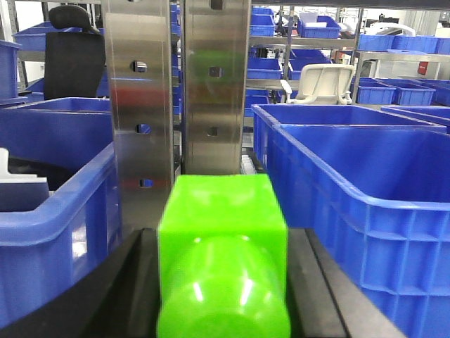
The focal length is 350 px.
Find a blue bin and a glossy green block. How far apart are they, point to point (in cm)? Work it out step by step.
Blue bin: pixel (369, 186), depth ≈ 73.7 cm
Glossy green block: pixel (222, 239), depth ≈ 8.9 cm
Offset across the image ≈ 32.4 cm
Depth offset = 73.7 − 8.9 = 64.8 cm
Distance = √(offset across the image² + depth offset²) = √(32.4² + 64.8²) = 72.4 cm
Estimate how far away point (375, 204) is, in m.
0.275
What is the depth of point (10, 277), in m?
0.212
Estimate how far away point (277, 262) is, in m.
0.090
